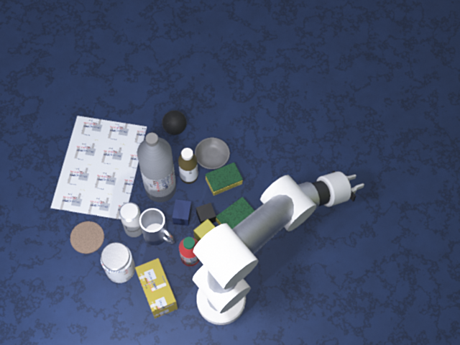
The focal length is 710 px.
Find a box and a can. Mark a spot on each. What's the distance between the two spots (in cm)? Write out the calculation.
Box: at (157, 288), depth ≈ 180.6 cm
Can: at (131, 219), depth ≈ 182.9 cm
Gap across the image ≈ 18.8 cm
Depth gap = 182.9 − 180.6 = 2.3 cm
Total distance = √(gap across the image² + depth gap²) = √(18.8² + 2.3²) = 18.9 cm
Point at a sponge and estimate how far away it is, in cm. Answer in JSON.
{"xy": [235, 213], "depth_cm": 194.5}
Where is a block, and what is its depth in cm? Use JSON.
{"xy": [205, 213], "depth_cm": 193.6}
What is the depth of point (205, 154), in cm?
205.3
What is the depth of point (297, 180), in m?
2.029
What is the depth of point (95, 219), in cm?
196.9
